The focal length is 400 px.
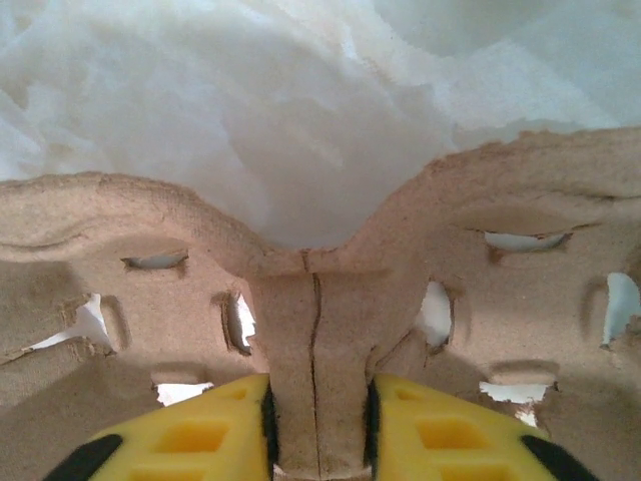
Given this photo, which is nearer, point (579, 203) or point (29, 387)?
point (579, 203)

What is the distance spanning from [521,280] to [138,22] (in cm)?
12.7

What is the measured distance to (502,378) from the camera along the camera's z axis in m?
0.120

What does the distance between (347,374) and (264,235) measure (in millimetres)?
54

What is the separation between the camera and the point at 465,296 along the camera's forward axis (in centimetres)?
11.4

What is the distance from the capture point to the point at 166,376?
0.442ft

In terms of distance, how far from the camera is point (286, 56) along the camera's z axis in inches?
4.05

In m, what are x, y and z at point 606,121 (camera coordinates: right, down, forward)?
(0.072, -0.031, 0.098)

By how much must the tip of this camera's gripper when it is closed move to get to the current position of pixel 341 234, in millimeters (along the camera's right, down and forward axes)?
(5, -38, 21)

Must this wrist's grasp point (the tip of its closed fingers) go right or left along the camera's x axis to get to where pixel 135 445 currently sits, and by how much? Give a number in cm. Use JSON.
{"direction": "left", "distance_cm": 2.9}

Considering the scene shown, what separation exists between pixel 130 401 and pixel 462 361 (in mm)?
111

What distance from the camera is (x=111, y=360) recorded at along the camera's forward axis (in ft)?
0.447

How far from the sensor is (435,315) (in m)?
0.118

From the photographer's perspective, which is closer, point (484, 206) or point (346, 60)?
point (484, 206)

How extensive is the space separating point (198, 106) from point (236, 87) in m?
0.012

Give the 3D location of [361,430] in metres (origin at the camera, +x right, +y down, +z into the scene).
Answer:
(0.008, 0.038, 0.080)

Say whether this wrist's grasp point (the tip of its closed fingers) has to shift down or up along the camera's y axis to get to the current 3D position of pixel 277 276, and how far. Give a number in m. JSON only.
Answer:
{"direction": "up", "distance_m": 0.029}

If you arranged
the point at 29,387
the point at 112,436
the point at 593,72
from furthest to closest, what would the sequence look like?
the point at 29,387
the point at 593,72
the point at 112,436

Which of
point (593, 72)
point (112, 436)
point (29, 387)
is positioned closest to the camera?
point (112, 436)

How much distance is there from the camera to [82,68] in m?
0.110

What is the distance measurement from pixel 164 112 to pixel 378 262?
8.0 centimetres

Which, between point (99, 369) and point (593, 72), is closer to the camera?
point (593, 72)

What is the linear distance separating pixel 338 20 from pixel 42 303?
117mm

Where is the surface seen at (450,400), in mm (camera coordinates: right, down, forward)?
(25, 30, 75)

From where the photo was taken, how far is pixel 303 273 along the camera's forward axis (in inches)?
2.90

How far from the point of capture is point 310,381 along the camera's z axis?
0.255 ft

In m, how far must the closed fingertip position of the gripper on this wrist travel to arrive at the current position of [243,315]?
0.043
